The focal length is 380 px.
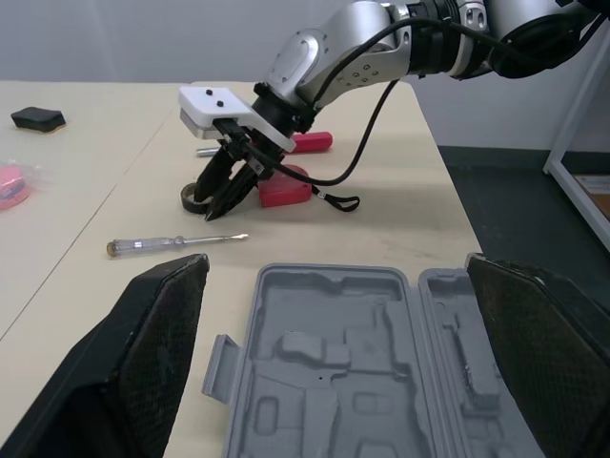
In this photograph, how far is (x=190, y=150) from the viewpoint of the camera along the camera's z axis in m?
0.500

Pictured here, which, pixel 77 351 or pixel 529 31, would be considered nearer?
pixel 77 351

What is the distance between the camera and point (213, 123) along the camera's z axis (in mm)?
299

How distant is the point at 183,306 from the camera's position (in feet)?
0.265

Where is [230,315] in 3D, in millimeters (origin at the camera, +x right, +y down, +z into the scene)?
(-61, 67, 295)

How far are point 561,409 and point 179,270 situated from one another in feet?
0.254

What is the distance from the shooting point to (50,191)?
0.433 m

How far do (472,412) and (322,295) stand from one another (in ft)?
0.424

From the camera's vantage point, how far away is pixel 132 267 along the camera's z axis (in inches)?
13.36

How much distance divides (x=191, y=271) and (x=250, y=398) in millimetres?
178

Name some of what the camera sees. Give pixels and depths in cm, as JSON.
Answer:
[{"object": "tape roll", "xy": [189, 197], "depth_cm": 40.8}]

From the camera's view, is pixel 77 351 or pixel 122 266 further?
pixel 122 266

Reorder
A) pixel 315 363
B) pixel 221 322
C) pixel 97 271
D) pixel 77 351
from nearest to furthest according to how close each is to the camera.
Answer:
pixel 77 351
pixel 315 363
pixel 221 322
pixel 97 271

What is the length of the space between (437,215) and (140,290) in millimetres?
356

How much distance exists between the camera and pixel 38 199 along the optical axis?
42.2 cm

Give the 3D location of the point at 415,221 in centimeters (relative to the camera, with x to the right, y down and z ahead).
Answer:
(10.8, -0.8, 37.9)

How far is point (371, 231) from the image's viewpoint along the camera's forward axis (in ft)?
1.215

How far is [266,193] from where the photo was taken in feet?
1.293
